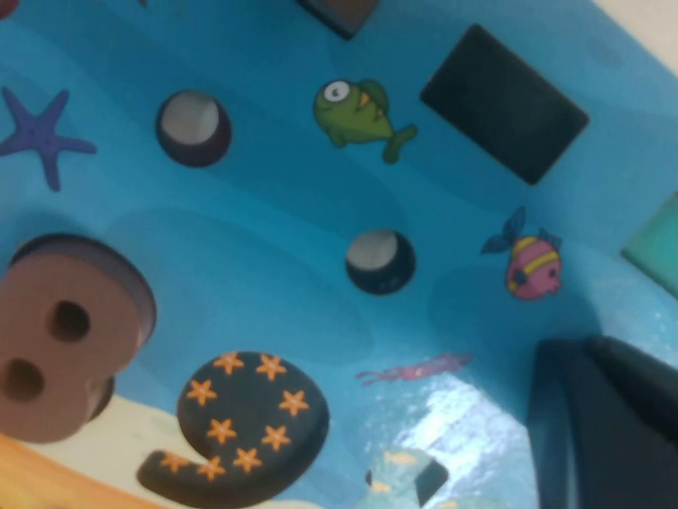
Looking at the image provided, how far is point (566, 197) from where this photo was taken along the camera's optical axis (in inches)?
4.71

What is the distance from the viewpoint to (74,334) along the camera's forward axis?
0.122m

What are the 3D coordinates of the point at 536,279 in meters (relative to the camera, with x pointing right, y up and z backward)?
(0.040, -0.003, -0.125)

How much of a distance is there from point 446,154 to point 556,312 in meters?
0.039

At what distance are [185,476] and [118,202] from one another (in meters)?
0.062

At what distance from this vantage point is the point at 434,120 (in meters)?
0.115

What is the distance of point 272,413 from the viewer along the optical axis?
0.449 feet

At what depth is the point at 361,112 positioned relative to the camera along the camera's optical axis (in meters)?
0.115

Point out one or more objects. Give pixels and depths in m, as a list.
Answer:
- board [265,286]: 0.126 m
- green cartoon fish [355,111]: 0.115 m
- purple starfish [40,136]: 0.117 m
- pink-and-yellow fish [530,263]: 0.124 m

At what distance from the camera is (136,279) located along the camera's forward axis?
4.83 inches

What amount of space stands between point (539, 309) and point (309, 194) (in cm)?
5.1

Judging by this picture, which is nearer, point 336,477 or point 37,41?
point 37,41

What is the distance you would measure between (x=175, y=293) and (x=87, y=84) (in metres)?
0.041

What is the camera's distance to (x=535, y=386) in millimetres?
117

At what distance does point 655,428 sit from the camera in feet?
0.286

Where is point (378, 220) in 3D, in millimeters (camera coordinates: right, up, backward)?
(9, 8, -122)
